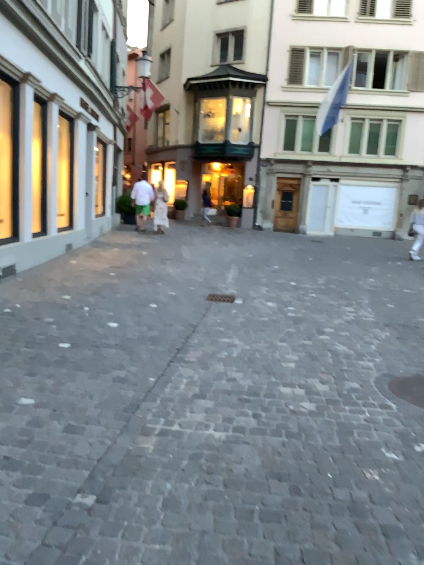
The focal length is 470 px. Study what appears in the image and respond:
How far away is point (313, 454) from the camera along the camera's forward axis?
2422mm

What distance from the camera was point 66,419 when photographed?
8.71 feet

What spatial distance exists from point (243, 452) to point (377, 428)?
0.87 m

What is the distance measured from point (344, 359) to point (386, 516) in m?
1.99

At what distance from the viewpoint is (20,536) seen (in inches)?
68.9

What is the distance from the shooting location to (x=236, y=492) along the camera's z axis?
2074 mm

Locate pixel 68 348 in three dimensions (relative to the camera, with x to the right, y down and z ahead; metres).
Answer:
(-1.15, 0.58, 3.83)

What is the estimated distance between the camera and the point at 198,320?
4859mm

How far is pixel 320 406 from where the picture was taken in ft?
9.87

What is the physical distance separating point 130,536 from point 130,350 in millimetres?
2200

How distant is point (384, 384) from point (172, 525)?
2111mm

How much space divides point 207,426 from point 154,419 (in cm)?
31

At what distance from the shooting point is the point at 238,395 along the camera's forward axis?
3.13m

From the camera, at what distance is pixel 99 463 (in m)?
2.27

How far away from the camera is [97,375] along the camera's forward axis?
333cm

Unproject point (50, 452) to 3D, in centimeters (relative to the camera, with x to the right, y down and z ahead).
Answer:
(-78, 86, 232)

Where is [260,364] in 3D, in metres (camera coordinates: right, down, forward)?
(0.39, 0.69, 3.72)
